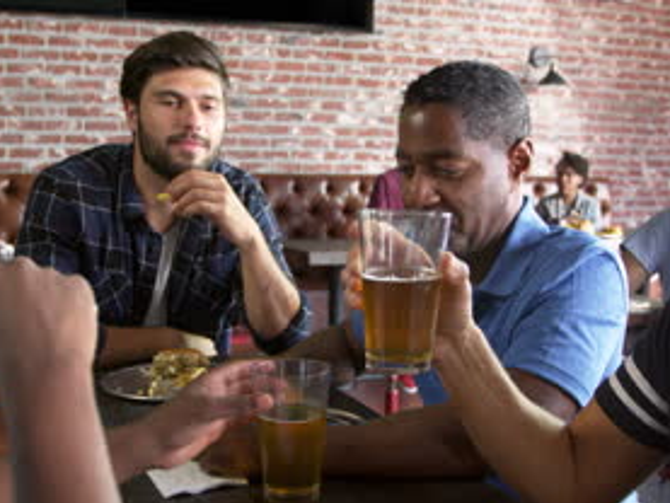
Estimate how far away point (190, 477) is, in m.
1.170
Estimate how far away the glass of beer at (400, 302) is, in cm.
114.8
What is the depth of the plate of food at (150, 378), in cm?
168.2
